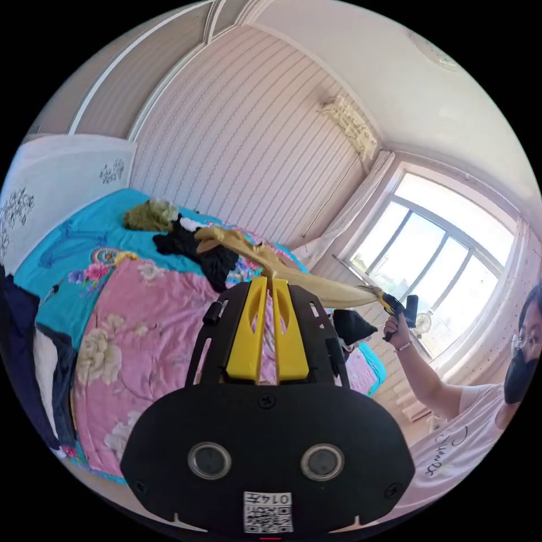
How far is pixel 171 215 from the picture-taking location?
1.137 m

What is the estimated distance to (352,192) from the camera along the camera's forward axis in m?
2.417

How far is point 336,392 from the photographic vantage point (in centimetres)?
4.7

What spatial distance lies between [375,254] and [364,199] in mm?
929

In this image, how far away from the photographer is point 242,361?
6.4 cm

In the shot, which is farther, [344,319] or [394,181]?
[394,181]

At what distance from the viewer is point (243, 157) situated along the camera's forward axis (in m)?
1.606

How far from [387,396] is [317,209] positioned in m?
2.950

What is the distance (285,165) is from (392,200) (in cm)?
187.8

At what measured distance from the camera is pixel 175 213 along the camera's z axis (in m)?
1.177

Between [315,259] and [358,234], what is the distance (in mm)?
892

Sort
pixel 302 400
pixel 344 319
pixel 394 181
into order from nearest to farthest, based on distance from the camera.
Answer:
pixel 302 400
pixel 344 319
pixel 394 181

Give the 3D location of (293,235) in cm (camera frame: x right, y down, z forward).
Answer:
(34.3, -69.0, 261.9)

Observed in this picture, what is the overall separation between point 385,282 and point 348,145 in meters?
2.249

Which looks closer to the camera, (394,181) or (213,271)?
(213,271)

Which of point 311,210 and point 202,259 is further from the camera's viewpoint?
point 311,210

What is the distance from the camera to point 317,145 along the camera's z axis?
176.7 centimetres

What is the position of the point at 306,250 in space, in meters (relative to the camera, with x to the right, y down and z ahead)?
(0.550, -0.422, 2.618)

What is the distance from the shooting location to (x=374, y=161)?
6.828 feet

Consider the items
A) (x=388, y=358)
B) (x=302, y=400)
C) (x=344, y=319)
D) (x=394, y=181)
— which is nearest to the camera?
(x=302, y=400)

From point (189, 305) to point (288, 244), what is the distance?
2210 mm

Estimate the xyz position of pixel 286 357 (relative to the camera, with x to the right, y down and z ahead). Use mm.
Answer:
(6, 37, 67)

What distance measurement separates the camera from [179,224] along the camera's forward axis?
117.4 cm
